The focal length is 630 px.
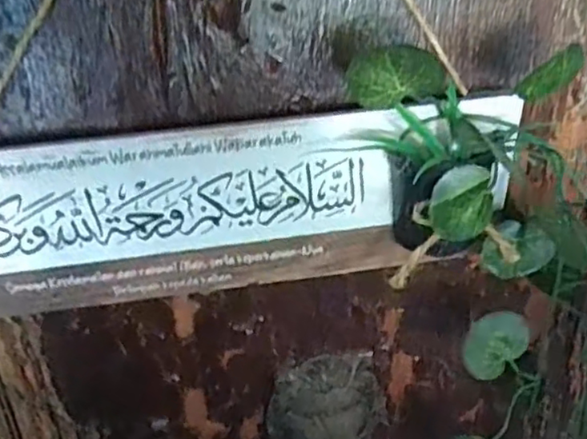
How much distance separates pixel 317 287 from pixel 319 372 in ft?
0.151

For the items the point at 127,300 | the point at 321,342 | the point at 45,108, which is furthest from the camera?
the point at 321,342

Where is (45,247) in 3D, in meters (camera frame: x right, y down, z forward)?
(-0.107, 0.012, 0.271)

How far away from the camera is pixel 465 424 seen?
1.205ft

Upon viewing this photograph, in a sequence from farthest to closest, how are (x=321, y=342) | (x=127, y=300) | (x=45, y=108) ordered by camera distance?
(x=321, y=342)
(x=127, y=300)
(x=45, y=108)

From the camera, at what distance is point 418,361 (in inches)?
13.52

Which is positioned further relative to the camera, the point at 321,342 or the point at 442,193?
the point at 321,342

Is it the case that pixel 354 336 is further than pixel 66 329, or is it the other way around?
pixel 354 336

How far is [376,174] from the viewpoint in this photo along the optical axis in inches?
11.06

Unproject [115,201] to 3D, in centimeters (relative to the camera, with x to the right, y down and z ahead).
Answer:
(-7.5, -0.7, 26.5)

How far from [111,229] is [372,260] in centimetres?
12.2

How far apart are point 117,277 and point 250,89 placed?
10.4 centimetres

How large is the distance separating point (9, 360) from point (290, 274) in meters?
0.144

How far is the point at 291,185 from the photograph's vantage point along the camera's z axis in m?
0.275

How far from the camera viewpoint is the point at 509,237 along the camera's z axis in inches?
11.18

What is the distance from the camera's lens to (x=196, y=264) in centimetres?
28.9

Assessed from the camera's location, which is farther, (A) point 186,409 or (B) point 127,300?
(A) point 186,409

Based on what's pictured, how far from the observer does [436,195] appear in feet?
0.847

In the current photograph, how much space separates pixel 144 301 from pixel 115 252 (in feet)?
0.105

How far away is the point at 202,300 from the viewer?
0.305 metres

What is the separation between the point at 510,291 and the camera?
1.099ft

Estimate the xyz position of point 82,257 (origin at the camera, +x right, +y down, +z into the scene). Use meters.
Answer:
(-0.092, 0.017, 0.275)

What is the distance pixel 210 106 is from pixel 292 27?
0.046 meters
